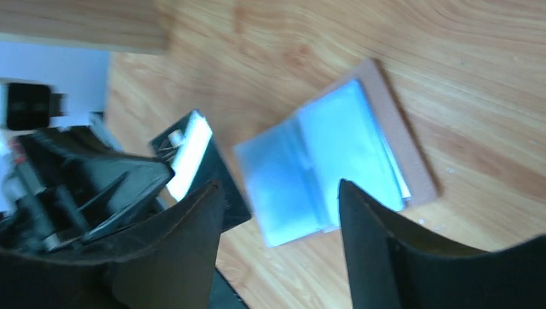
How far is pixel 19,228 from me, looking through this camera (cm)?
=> Around 26.8 centimetres.
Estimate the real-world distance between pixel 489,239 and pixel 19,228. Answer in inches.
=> roughly 13.6 inches
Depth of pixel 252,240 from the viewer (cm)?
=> Around 34.6 centimetres.
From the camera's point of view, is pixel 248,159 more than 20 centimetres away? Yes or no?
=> Yes.
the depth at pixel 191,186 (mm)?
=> It's roughly 233 millimetres from the lens.
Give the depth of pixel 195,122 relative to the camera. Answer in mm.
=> Roughly 226 millimetres.
